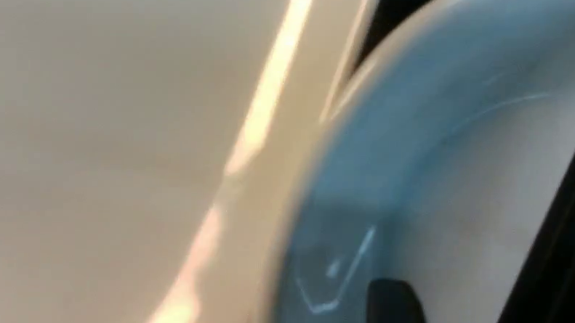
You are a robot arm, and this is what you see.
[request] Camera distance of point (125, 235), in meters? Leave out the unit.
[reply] 0.146
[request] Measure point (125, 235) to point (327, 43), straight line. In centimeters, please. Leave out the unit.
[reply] 6.1
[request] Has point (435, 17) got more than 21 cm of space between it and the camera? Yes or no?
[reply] no
